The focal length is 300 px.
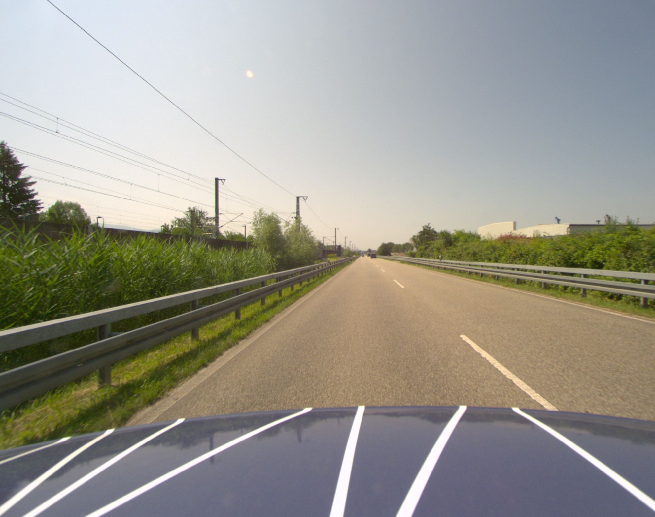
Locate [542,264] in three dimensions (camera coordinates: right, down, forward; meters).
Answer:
(9.82, 0.26, 12.56)

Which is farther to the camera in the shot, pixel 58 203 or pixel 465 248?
pixel 58 203

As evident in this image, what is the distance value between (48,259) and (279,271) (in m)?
14.7

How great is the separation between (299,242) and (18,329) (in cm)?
1892

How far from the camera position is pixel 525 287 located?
1171cm

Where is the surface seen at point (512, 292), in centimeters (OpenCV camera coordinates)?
(713, 129, 1071)

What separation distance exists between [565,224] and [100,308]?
236 ft

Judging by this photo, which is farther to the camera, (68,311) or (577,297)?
(577,297)

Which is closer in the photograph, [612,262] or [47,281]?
[47,281]

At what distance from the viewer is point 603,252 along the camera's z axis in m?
10.6

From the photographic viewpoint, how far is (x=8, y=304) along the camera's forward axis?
16.0 ft

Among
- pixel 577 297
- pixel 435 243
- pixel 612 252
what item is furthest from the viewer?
pixel 435 243

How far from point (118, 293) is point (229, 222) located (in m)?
43.5

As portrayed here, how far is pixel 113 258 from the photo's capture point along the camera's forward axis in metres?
6.56

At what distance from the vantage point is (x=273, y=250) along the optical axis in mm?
20432

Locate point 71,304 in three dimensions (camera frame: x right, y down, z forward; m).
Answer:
(-4.18, 0.76, 5.54)

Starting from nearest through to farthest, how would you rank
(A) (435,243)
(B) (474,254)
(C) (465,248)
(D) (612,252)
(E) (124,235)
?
(D) (612,252), (E) (124,235), (B) (474,254), (C) (465,248), (A) (435,243)

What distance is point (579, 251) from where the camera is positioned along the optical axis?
36.8 feet

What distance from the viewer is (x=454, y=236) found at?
2744cm

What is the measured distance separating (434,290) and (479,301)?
296 centimetres

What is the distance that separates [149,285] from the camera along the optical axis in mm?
7781

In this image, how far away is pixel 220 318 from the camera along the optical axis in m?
6.36

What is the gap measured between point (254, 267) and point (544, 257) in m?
13.0
